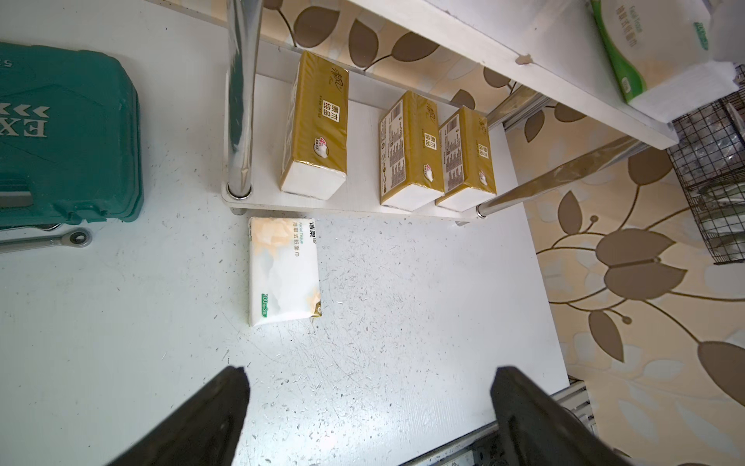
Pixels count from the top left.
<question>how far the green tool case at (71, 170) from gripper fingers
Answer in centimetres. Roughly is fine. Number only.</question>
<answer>38</answer>
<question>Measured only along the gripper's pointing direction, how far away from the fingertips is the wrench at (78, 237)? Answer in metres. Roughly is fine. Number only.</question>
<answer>0.21</answer>
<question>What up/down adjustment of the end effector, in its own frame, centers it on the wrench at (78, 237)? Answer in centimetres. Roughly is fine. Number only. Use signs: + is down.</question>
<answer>5</answer>
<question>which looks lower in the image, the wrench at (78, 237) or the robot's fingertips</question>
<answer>the robot's fingertips</answer>
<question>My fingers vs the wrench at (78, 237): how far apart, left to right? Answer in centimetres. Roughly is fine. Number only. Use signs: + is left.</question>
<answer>34</answer>
